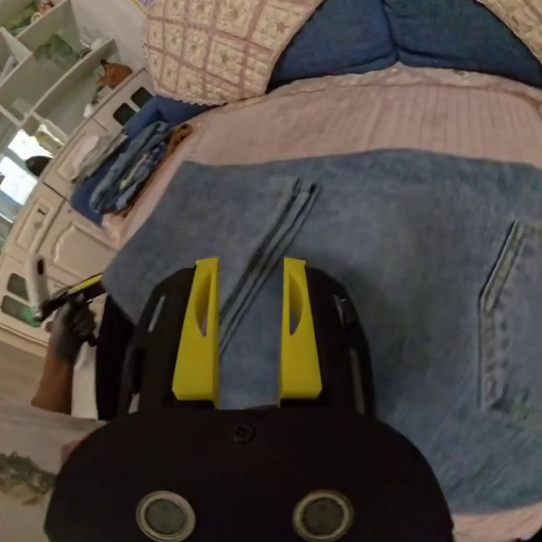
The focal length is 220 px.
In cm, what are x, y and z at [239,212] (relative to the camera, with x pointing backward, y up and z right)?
(-31.3, 8.6, -4.6)

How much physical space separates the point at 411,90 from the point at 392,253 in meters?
0.36

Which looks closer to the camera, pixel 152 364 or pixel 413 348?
pixel 152 364

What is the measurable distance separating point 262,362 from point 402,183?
0.24m

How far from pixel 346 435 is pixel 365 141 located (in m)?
0.35

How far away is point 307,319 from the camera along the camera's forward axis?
8.4 cm

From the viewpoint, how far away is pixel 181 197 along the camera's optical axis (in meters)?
0.41

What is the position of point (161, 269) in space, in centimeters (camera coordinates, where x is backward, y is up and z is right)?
(-35.6, 0.2, -19.1)

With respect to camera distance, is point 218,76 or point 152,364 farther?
point 218,76

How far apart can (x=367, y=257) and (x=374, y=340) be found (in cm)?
7.4

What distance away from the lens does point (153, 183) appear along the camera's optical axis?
66.0 cm

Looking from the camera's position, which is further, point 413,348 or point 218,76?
point 218,76

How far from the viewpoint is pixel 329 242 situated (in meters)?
0.22

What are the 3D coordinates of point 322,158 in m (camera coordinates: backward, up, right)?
(-0.275, 0.153, 0.072)

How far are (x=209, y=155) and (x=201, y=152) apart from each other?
6.3 cm

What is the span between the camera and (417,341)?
0.15m

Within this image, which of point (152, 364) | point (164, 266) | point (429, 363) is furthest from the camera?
point (164, 266)

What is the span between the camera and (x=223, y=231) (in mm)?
314

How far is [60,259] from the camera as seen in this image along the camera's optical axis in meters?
1.07

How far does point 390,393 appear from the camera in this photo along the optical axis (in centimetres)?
14.2

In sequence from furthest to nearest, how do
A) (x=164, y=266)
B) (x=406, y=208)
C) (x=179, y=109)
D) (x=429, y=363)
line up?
1. (x=179, y=109)
2. (x=164, y=266)
3. (x=406, y=208)
4. (x=429, y=363)

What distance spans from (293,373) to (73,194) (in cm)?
129.0

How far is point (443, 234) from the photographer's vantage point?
6.34 inches
